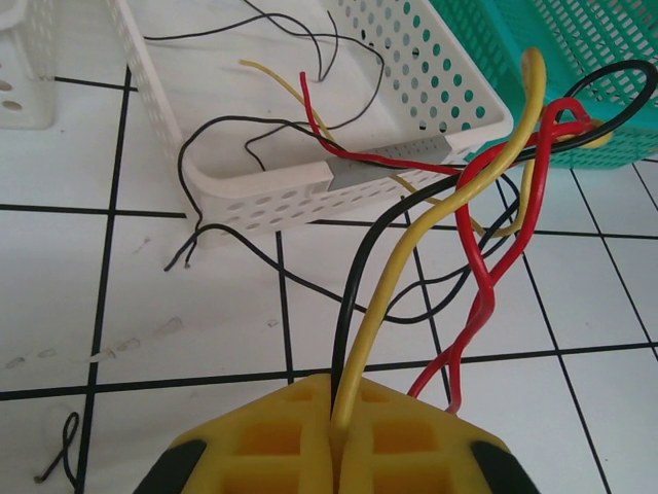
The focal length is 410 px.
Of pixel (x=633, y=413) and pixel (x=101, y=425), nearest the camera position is pixel (x=101, y=425).
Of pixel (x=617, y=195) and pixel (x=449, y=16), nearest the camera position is pixel (x=449, y=16).
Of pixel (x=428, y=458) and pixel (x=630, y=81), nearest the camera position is pixel (x=428, y=458).
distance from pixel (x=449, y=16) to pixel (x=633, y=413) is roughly 0.33 m
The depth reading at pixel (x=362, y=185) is 0.25 m.
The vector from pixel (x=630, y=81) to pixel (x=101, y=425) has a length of 0.54 m.
